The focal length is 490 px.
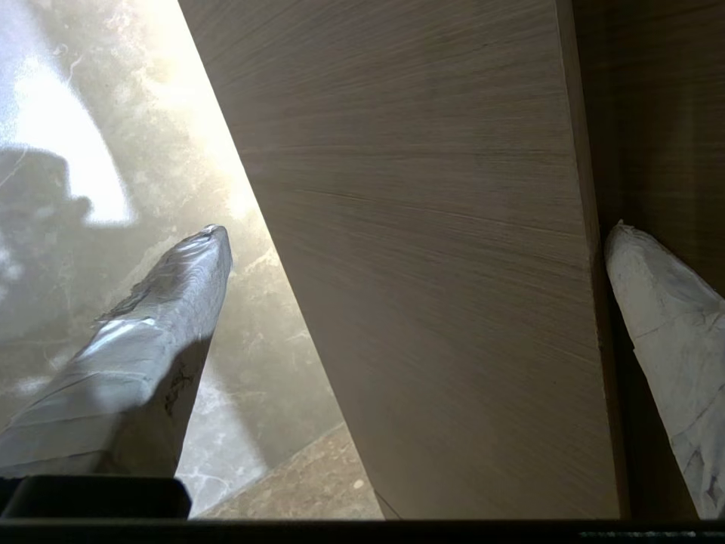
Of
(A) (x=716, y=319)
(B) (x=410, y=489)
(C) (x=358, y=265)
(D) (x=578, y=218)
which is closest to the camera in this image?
(A) (x=716, y=319)

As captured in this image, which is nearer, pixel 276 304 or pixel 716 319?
pixel 716 319

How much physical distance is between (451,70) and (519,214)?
39mm

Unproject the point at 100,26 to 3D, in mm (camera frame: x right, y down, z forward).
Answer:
(-241, -227, 457)

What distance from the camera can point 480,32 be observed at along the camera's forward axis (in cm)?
10.4

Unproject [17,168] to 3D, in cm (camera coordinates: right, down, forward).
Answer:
(-30.8, -9.2, 44.4)

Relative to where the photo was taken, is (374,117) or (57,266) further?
(57,266)

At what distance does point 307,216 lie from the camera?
0.24m

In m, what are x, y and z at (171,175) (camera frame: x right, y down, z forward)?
(-0.196, -0.099, 0.509)

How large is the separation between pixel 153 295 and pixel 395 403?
7.68 inches

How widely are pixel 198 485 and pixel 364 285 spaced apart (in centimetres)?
47.9

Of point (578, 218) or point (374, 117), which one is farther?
point (374, 117)

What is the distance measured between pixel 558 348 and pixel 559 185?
0.154 ft

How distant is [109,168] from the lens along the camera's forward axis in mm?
480

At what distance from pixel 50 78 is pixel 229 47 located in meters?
0.31

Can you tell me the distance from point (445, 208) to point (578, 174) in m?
0.05

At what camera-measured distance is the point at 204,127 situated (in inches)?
20.37

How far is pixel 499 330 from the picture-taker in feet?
0.49

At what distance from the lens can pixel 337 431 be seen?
2.160 feet

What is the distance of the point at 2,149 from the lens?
43.7cm

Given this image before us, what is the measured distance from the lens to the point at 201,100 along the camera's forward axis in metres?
0.51

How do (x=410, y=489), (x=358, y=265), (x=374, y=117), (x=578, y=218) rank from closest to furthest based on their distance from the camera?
(x=578, y=218), (x=374, y=117), (x=358, y=265), (x=410, y=489)

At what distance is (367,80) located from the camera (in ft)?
0.49
